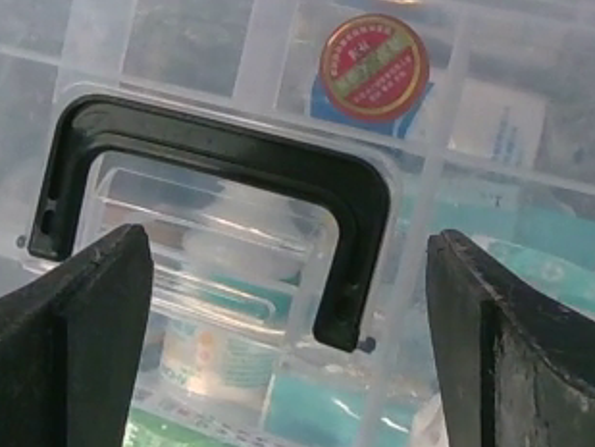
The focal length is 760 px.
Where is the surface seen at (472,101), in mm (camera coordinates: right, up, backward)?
(36, 25, -152)

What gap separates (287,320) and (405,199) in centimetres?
3.6

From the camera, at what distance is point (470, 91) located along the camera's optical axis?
5.98 inches

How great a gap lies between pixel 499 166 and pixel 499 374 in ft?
0.232

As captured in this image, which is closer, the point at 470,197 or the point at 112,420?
the point at 112,420

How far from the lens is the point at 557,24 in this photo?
0.475ft

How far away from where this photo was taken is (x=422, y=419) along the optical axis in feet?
0.548

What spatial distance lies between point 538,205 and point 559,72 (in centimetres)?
2.7

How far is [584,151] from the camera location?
0.147 m

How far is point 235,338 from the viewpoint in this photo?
0.559ft

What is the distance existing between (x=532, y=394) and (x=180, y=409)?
0.119 meters

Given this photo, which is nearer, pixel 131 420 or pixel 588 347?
pixel 588 347

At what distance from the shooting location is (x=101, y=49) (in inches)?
6.84

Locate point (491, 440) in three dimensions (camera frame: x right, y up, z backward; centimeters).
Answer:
(2.4, -2.6, -9.5)

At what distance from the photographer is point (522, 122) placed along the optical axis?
0.150m

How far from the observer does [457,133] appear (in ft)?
0.503

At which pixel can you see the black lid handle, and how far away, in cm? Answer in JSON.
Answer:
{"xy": [206, 151], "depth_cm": 16.6}

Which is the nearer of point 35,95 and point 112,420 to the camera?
point 112,420
